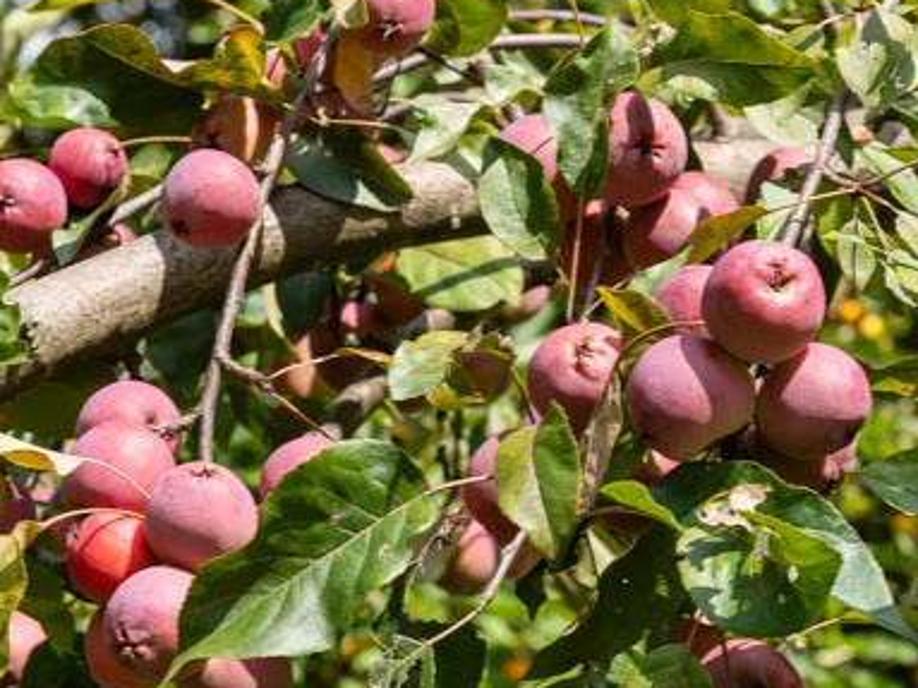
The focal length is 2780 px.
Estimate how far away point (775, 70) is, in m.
0.753
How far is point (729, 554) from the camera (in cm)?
65.9
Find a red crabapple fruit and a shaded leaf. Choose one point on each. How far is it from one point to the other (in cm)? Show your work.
Red crabapple fruit: at (689, 396), depth ≈ 68.1 cm
Shaded leaf: at (312, 557), depth ≈ 68.3 cm
Offset across the image ≈ 10.1 cm
Depth offset = 68.3 - 68.1 = 0.2 cm
Total distance = √(offset across the image² + depth offset²) = √(10.1² + 0.2²) = 10.1 cm
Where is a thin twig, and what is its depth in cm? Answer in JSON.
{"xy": [250, 243], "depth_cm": 81.0}
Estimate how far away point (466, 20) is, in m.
0.864
